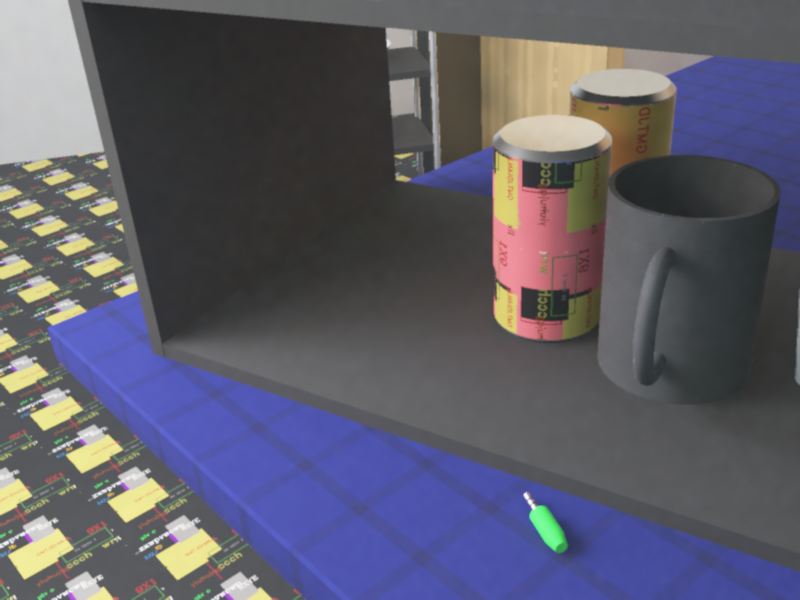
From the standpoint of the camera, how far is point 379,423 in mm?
487

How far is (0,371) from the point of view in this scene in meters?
1.775

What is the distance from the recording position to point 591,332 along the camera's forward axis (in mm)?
541

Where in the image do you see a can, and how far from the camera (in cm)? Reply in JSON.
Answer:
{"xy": [549, 225], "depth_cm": 49.0}

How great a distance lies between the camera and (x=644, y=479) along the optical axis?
1.404 feet

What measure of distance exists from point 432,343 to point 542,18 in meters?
0.250

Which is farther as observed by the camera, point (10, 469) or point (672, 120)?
point (10, 469)

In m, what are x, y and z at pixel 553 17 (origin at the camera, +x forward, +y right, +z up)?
(0.328, 0.057, 0.104)

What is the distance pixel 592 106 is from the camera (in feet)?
1.810

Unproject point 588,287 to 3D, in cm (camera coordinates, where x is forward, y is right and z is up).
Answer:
(51.7, 11.0, 0.7)

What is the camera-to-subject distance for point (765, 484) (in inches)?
16.54

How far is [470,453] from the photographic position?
1.510 ft

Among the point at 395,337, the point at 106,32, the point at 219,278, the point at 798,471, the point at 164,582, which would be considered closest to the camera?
the point at 798,471

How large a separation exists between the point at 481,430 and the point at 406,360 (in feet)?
0.259

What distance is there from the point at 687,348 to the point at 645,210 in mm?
78

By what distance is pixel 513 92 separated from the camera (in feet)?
7.206

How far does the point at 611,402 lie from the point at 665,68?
2.858 meters

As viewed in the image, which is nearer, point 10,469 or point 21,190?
point 10,469
